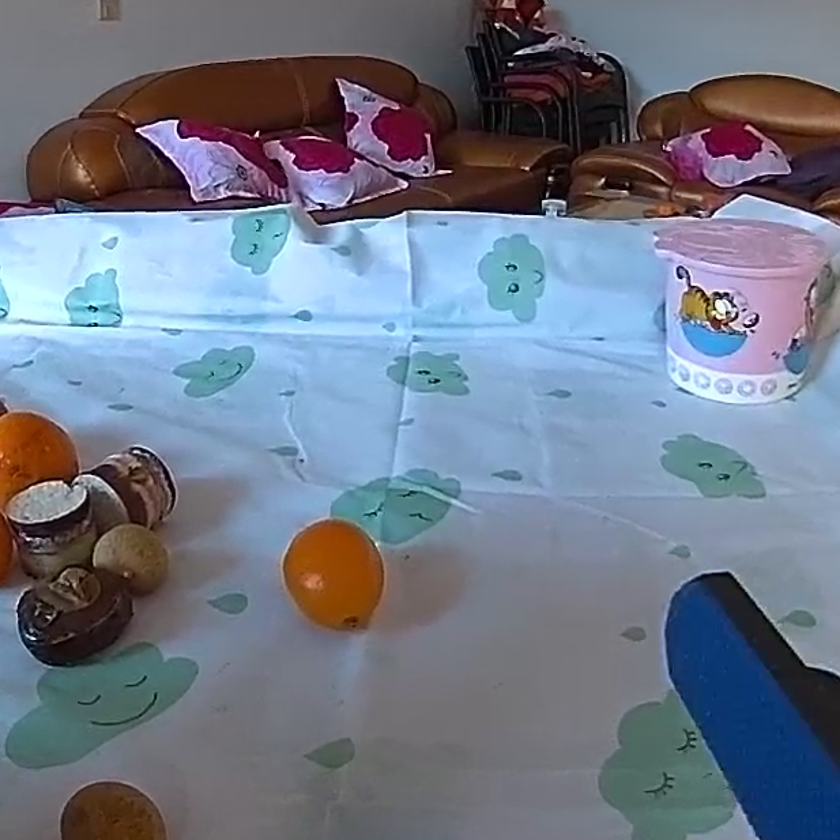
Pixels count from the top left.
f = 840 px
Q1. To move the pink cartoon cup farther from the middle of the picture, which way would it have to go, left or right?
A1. right

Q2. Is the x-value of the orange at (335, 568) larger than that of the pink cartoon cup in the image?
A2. no

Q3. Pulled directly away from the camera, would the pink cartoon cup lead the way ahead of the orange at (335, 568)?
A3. yes

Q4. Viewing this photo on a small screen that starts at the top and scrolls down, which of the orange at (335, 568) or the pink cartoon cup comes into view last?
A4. the orange

